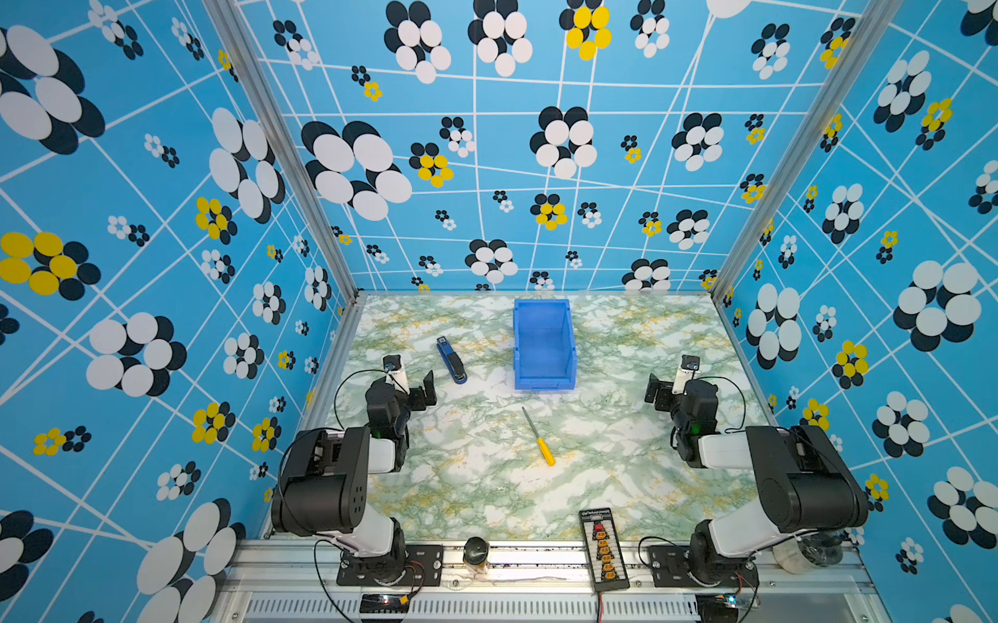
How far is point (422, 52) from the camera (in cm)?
77.2
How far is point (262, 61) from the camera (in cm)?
77.4
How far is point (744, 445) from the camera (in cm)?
57.0
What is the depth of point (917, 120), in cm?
64.5
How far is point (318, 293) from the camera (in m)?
1.08
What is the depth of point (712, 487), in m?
0.85
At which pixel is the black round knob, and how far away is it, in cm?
(476, 550), 68.1 cm
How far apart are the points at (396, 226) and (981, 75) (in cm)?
114.1
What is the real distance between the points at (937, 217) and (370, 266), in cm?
126.5
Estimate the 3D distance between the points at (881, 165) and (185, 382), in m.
1.31
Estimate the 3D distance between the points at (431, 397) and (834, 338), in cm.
89.0
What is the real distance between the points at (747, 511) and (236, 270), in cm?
99.6
